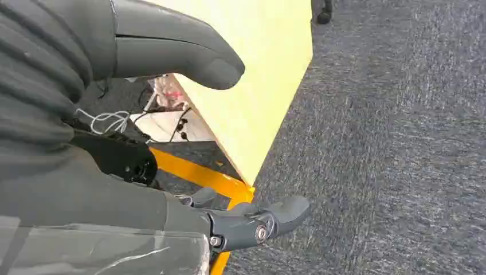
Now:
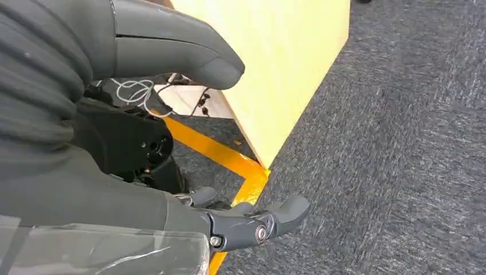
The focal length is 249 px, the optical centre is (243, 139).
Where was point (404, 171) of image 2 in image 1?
[381, 172]
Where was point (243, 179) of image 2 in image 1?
[229, 199]
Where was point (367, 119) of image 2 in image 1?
[340, 128]
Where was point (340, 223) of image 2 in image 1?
[329, 231]
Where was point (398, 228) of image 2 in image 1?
[383, 228]
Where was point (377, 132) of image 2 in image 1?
[351, 138]
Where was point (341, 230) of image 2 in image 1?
[331, 238]
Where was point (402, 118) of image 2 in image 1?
[372, 123]
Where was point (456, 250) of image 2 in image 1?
[439, 242]
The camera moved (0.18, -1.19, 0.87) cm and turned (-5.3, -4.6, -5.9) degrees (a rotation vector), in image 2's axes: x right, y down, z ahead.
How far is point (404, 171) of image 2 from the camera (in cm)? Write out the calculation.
In image 1: (381, 172)
Lens distortion: small
Corrected for the turn = (381, 172) rotated by (5.3, 4.6, 5.9) degrees = (403, 165)
Disparity in y = 165 − 171 = -6 px, too small to triangulate
Estimated depth ≈ 65.1 cm
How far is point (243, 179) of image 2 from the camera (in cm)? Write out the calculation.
In image 1: (229, 199)
Lens distortion: small
Corrected for the turn = (229, 199) rotated by (5.3, 4.6, 5.9) degrees = (244, 174)
Disparity in y = 174 − 179 = -5 px, too small to triangulate
Estimated depth ≈ 75.1 cm
